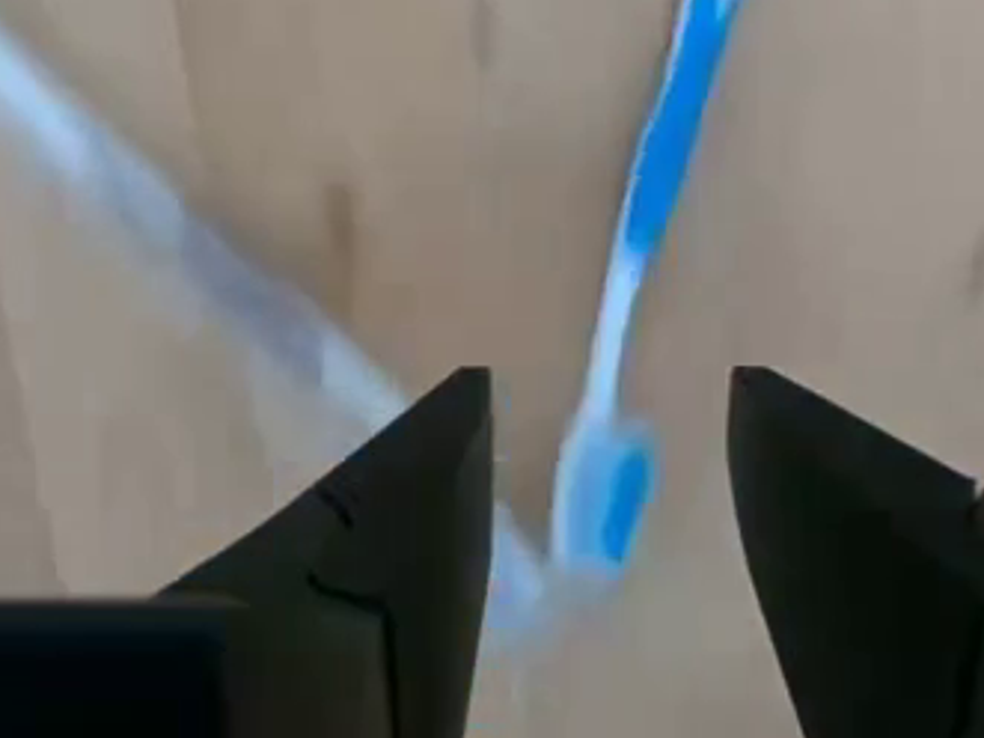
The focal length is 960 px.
Along the gripper's pointing direction, how far is the fingertip plane from the toothbrush seen at (x=601, y=489)? Answer in centimeters. -> 7.3cm
In the eye-in-hand camera, how far vertically is the toothbrush seen at (x=601, y=489) from the gripper's approach line? Answer in centimeters. -> 6.2cm down
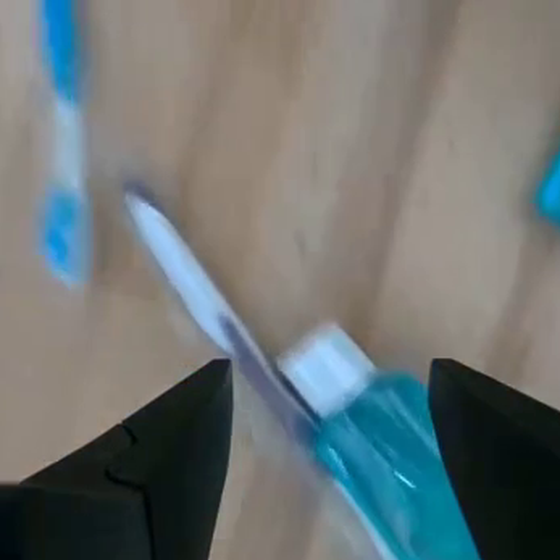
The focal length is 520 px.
Along the gripper's pointing direction, how far is the fingertip plane from the white cap seen at (x=326, y=367)? Answer in centimeters. -> 3.7cm
In the eye-in-hand camera, how far vertically is the toothbrush seen at (x=63, y=238) from the gripper's approach line? Answer in centimeters. -> 1.0cm up
